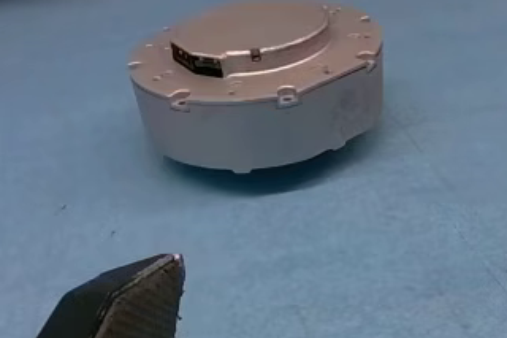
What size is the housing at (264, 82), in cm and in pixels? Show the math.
True size ≈ 9.6 cm
Edge pixels: (139, 105), (382, 62)
Size in pixels = √((382 − 139)² + (105 − 62)²) = 247 px
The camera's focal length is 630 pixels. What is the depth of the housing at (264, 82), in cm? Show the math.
Depth = focal length × true size ÷ size in pixels = 630 × 9.6 ÷ 247 = 24.5 cm
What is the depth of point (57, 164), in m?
0.260
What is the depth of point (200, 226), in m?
0.221
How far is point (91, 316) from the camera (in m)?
0.076
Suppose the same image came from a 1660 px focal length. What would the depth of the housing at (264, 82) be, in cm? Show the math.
Depth = focal length × true size ÷ size in pixels = 1660 × 9.6 ÷ 247 = 64.5 cm
